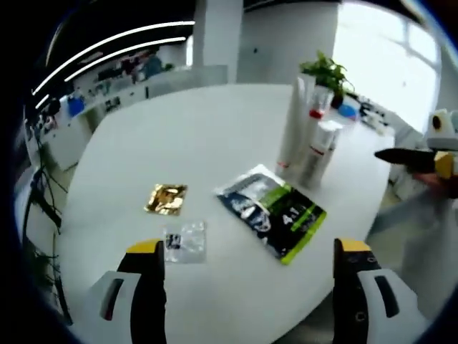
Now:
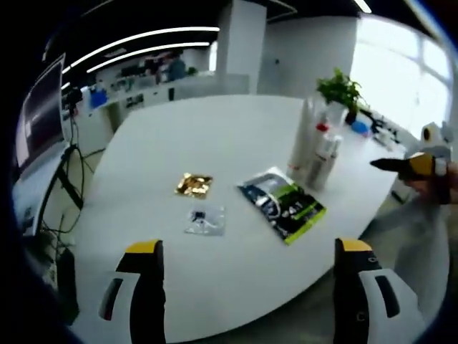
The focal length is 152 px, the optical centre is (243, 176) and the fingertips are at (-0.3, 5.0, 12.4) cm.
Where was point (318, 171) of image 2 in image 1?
[314, 167]
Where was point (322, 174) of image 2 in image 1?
[318, 170]
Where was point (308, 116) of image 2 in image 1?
[299, 101]
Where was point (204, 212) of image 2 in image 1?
[180, 233]
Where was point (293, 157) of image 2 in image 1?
[284, 153]
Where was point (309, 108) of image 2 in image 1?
[300, 91]
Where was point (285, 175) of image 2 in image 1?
[273, 175]
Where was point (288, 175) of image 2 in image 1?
[277, 174]
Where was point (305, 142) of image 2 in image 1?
[297, 133]
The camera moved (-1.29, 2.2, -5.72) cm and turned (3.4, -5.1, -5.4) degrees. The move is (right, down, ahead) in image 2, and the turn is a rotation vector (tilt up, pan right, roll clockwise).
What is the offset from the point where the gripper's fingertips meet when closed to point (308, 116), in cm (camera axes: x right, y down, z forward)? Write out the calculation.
Match in image 1: (299, 101)
Lens distortion: too large to triangulate
Depth by eye: about 23.7 cm
Right of the camera: about 11.5 cm
Down from the camera: about -10.6 cm
Offset = (right, down, depth) - fingertips = (11.5, -10.6, 23.7) - (-0.3, 5.0, 12.4) = (11.8, -15.6, 11.3) cm
Is that point where the fingertips would close? no
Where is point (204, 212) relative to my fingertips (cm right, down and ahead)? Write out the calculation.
Match in image 1: (180, 233)
Lens distortion: too large to triangulate
Depth by eye: about 25.1 cm
Right of the camera: about -6.6 cm
Down from the camera: about 6.1 cm
Offset = (right, down, depth) - fingertips = (-6.6, 6.1, 25.1) - (-0.3, 5.0, 12.4) = (-6.3, 1.1, 12.7) cm
Is that point where the fingertips would close? no
